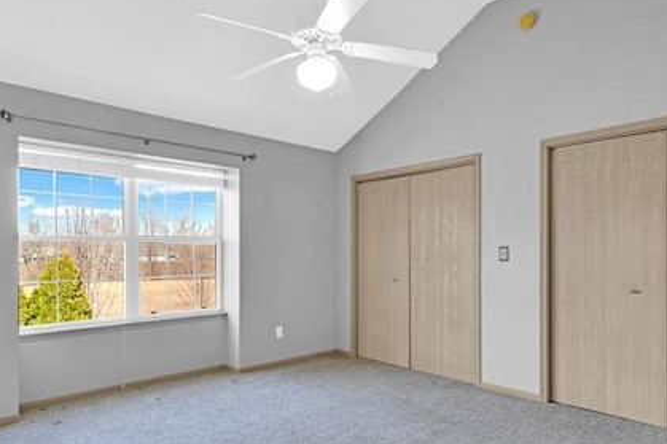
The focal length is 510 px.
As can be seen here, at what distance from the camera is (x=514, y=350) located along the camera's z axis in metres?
4.02

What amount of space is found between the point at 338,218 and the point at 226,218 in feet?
4.13

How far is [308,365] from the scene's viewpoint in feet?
16.6

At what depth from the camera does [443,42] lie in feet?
15.0

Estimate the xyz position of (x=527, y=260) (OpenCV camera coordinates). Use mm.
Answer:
(1531, 308, 3985)

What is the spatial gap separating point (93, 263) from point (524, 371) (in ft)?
11.8

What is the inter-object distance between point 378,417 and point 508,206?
77.6 inches

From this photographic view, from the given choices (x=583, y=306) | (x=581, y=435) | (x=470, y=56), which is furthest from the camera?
(x=470, y=56)

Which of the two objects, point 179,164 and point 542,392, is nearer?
point 542,392

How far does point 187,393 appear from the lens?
13.3 feet

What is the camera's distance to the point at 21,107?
368cm

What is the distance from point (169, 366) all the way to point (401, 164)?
2859 millimetres

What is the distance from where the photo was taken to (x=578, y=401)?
12.0 feet

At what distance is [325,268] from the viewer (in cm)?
554

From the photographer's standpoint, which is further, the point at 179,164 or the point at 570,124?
the point at 179,164

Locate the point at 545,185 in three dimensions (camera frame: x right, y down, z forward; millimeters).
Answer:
(1610, -268, 3891)

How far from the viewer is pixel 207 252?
499cm

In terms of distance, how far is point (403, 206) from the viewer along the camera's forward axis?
505 centimetres

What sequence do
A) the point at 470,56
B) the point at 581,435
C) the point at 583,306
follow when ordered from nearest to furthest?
the point at 581,435, the point at 583,306, the point at 470,56

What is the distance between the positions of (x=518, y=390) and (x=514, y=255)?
42.6 inches

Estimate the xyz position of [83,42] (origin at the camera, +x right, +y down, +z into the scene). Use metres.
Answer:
(-1.62, -1.16, 3.47)

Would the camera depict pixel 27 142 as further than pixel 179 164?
No

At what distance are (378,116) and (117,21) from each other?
2614 millimetres
